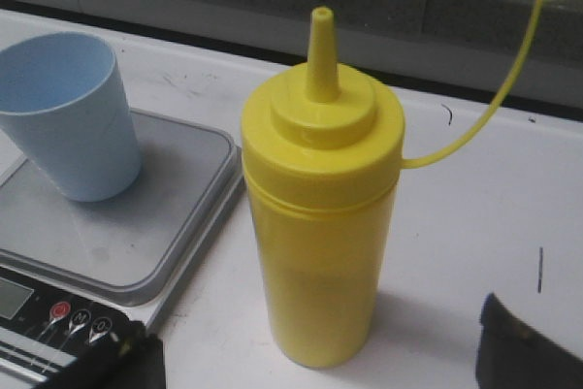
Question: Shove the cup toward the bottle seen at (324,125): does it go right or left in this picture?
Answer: right

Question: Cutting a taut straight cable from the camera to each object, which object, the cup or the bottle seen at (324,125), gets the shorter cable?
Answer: the bottle

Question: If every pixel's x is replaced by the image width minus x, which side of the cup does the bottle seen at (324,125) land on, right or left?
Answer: left

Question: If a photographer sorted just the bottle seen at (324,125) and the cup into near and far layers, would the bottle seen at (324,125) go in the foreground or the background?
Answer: the foreground

